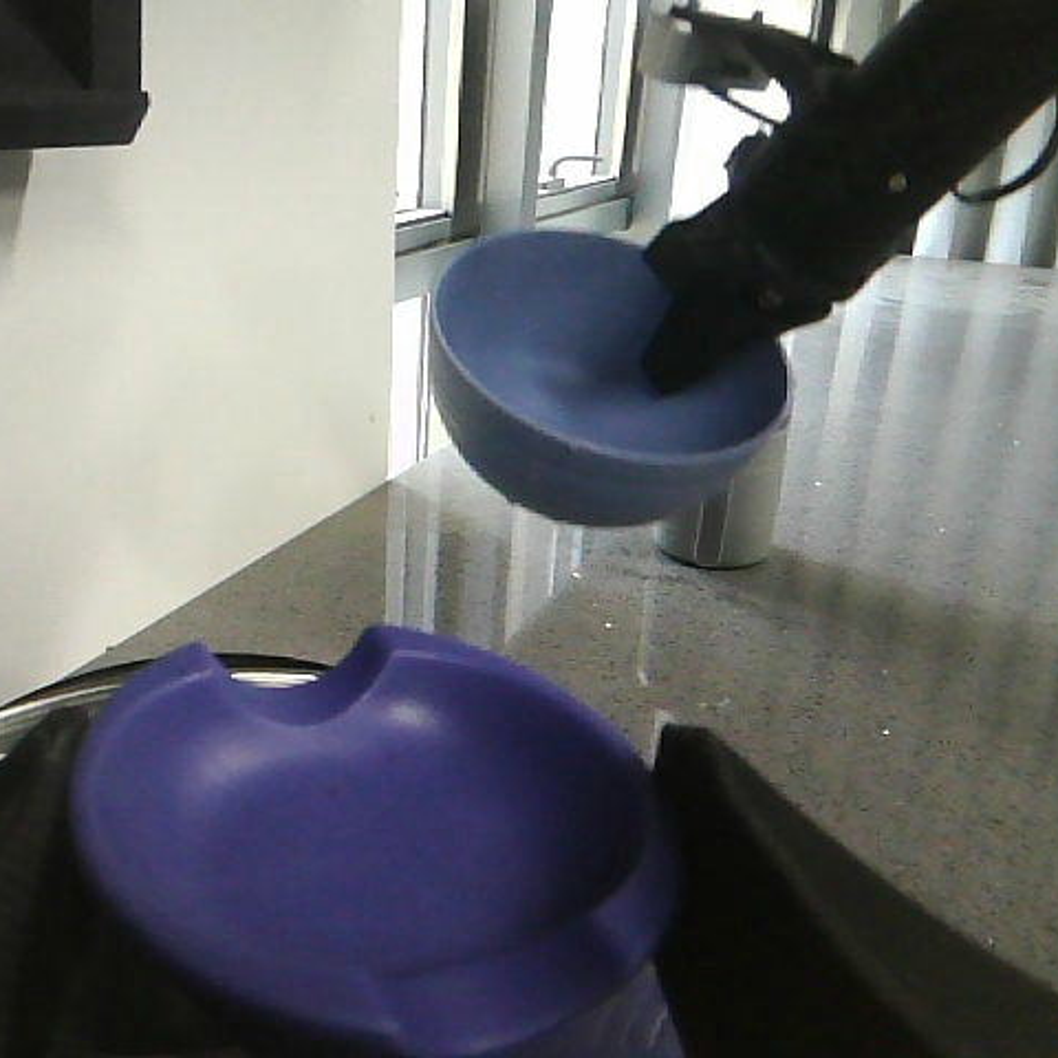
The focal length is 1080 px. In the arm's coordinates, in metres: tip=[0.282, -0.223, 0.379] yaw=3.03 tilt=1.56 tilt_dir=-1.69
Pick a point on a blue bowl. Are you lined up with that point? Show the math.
Blue bowl: at (558, 397)
Spot straight below the gripper: (379, 793)
Gap right in the image ≈ 0.081 m
Gap up in the image ≈ 0.350 m
Image right, in the arm's axes = (cos(yaw), sin(yaw)) = (cos(3.03), sin(3.03)) = (-0.994, 0.111)
Image up, in the arm's axes = (-sin(yaw), cos(yaw)) = (-0.111, -0.994)
Move = gap right · image right + gap up · image up = 0.081 · (-0.994, 0.111) + 0.350 · (-0.111, -0.994) = (-0.119, -0.339) m
New position = tip + move = (0.282, -0.223) + (-0.119, -0.339) = (0.163, -0.562) m
Distance to move = √((-0.119)² + (-0.339)²) = 0.359 m
Lined up (within 0.02 m)? 0.359 ≥ 0.02, so no
